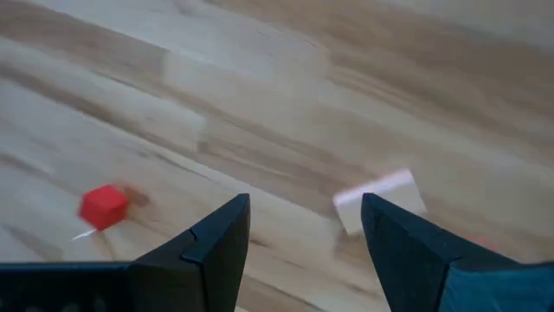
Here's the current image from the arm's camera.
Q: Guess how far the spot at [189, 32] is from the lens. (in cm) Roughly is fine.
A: 24 centimetres.
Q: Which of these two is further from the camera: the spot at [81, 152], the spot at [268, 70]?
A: The spot at [81, 152].
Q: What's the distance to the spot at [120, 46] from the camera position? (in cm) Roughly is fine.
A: 26 centimetres.
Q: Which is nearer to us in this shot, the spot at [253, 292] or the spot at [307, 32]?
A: The spot at [307, 32].
